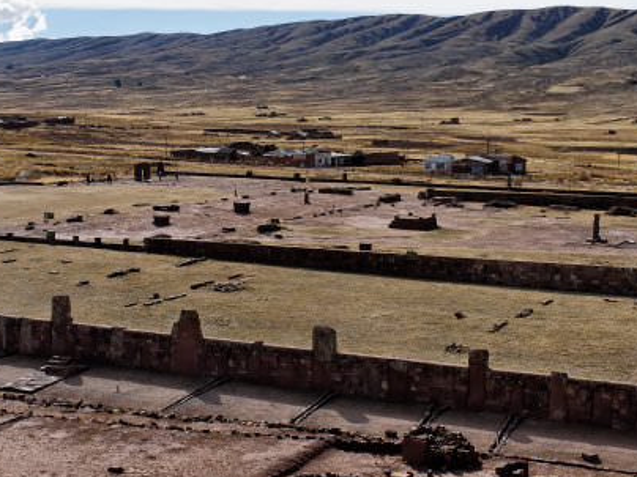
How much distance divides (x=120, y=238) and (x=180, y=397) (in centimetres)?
2717

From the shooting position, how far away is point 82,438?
77.5 ft

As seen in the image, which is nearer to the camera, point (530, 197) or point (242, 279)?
point (242, 279)

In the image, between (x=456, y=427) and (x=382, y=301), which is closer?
(x=456, y=427)

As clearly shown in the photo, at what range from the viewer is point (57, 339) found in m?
30.1

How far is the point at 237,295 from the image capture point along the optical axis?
3879 centimetres

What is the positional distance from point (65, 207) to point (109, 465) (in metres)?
46.5

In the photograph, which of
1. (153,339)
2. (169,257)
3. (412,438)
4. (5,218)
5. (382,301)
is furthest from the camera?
(5,218)

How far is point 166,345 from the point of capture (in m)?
28.6

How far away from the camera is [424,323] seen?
3372 cm

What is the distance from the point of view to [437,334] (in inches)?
1265

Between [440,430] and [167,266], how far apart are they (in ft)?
79.0

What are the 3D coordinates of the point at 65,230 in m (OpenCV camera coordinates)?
(-13.10, -0.41, 55.86)

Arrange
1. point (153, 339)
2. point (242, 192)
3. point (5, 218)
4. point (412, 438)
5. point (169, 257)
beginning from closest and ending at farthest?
point (412, 438) < point (153, 339) < point (169, 257) < point (5, 218) < point (242, 192)

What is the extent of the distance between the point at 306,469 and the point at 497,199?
4825cm

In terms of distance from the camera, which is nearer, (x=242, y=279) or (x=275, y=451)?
(x=275, y=451)

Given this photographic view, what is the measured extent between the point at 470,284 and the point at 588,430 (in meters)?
17.6

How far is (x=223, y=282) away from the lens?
40763 millimetres

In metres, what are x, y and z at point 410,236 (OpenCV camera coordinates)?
(4.75, -0.08, 53.20)

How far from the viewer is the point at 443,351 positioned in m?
29.9

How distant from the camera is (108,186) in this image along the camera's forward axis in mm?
80432

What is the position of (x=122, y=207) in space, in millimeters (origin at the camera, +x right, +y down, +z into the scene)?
(-12093, -1962, 66241)

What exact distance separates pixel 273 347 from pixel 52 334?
691 cm
